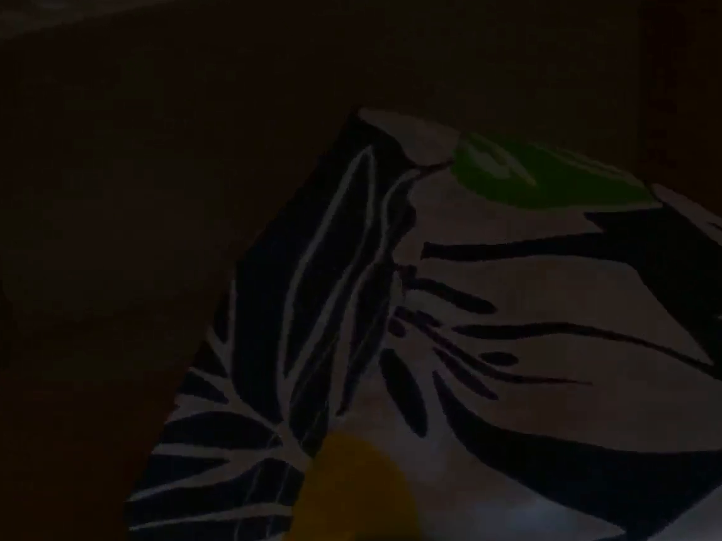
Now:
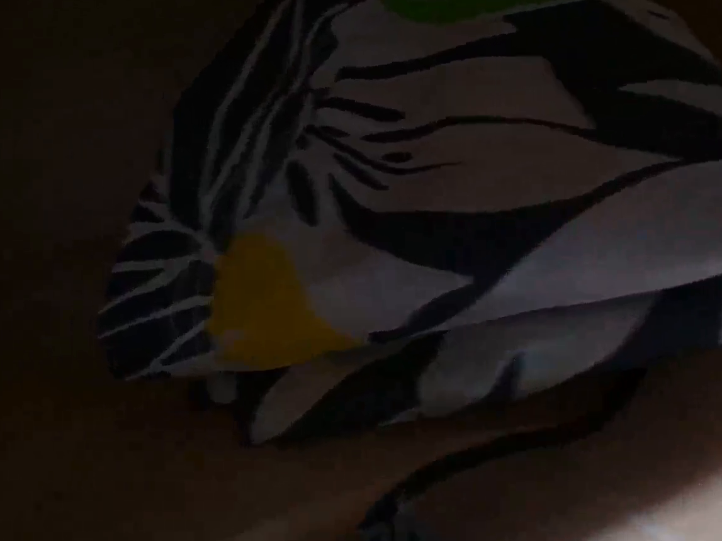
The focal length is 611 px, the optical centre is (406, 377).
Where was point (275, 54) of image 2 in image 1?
[347, 225]
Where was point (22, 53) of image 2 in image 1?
[84, 127]
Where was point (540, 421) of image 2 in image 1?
out of view
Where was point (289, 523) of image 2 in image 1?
out of view
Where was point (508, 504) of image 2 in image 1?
out of view
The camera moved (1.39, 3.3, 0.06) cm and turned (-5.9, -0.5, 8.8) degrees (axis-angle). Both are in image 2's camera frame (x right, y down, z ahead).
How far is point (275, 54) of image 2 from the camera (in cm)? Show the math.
Match in image 1: (347, 225)
Lens distortion: too large to triangulate
Depth by eye ≈ 16.3 cm
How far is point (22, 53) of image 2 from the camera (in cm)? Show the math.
Match in image 1: (84, 127)
Lens distortion: too large to triangulate
Depth by eye ≈ 26.5 cm
